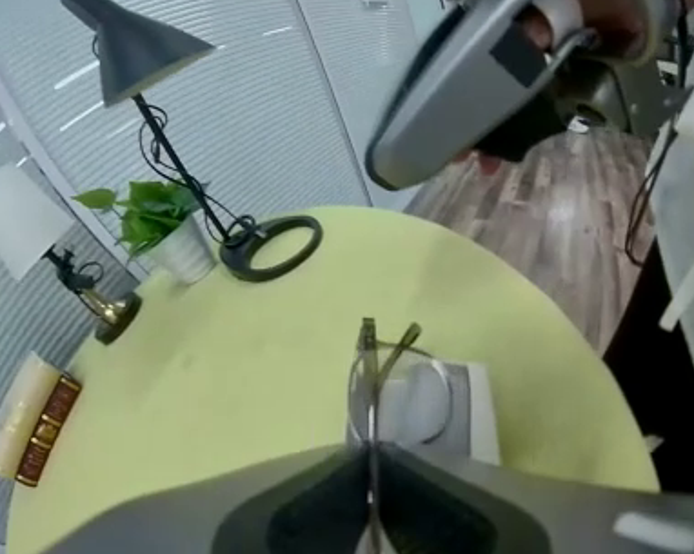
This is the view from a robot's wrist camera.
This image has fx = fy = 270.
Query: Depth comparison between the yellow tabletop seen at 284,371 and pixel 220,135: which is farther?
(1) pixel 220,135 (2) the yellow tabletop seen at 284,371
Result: (1) pixel 220,135
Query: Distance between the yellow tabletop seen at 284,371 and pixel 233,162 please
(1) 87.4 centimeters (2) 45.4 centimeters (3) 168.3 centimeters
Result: (1) 87.4 centimeters
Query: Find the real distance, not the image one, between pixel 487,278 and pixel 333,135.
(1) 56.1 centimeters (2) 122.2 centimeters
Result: (2) 122.2 centimeters
